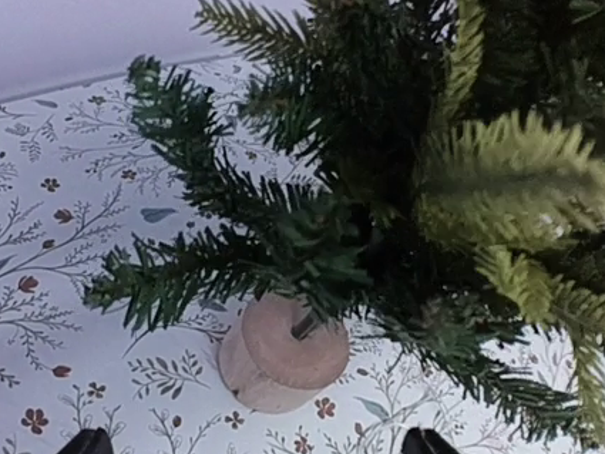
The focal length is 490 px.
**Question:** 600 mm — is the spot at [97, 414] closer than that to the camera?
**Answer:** Yes

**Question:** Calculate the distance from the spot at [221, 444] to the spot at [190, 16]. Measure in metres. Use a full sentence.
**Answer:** The straight-line distance between the spot at [221, 444] and the spot at [190, 16] is 0.526 m.

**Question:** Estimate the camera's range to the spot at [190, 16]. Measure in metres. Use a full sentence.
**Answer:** Relative to the camera, the spot at [190, 16] sits at a depth of 0.590 m.

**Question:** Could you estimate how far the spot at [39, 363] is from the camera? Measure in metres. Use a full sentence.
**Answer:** The spot at [39, 363] has a depth from the camera of 0.276 m.

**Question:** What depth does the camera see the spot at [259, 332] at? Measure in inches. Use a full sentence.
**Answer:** The spot at [259, 332] has a depth from the camera of 11.9 in.

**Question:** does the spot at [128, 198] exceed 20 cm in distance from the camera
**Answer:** Yes

